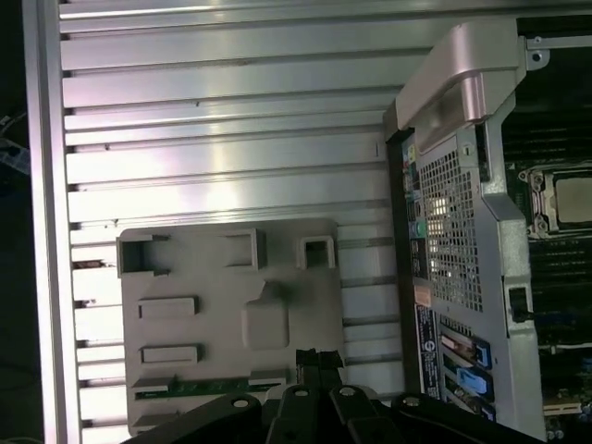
I need to know which of the spot at pixel (476, 45) and the spot at pixel (91, 82) is farther from the camera.
spot at pixel (91, 82)

How far is the spot at pixel (69, 238) from me, looking through this camera, in m? Digits only.
0.372

What's the depth to the spot at pixel (375, 330), in m? Digits only.
0.373

Estimate the distance from the camera to the spot at pixel (518, 269). Answer in m. Digits only.
0.208

